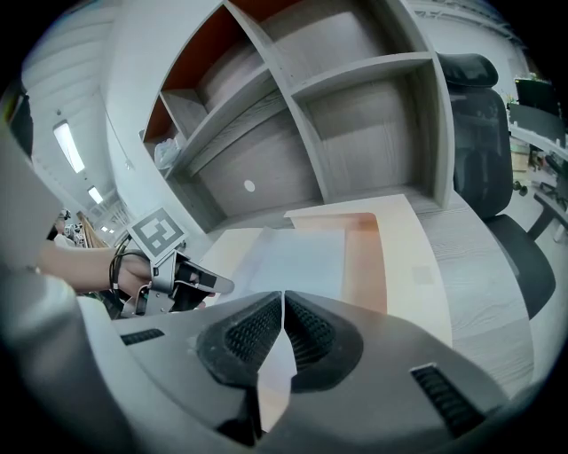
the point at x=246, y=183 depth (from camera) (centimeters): 50
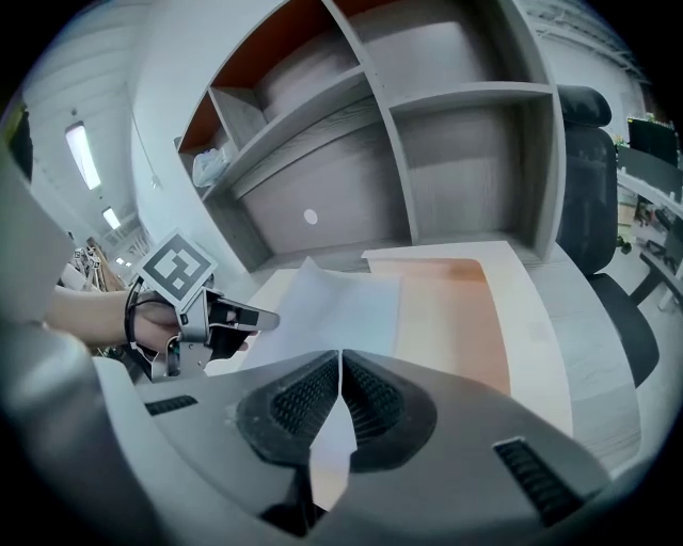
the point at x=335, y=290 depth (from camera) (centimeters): 33
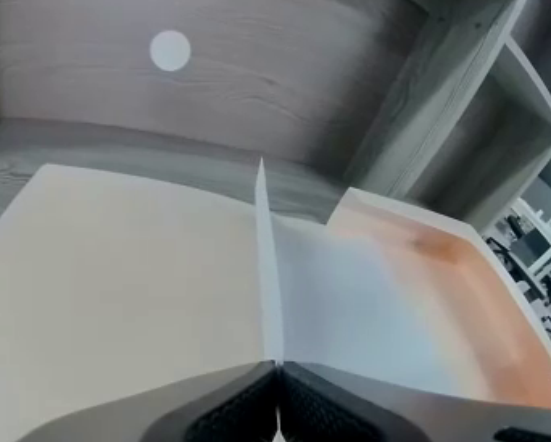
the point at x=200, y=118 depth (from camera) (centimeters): 32
